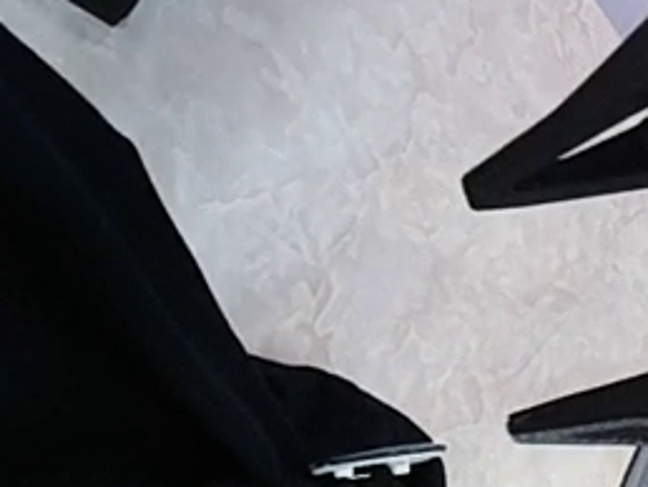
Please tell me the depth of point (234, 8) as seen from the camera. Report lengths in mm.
400 mm

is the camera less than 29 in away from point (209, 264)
yes

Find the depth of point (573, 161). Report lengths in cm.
24.7 cm

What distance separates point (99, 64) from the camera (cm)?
34.6 cm

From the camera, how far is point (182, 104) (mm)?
366 mm

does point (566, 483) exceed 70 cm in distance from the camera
no

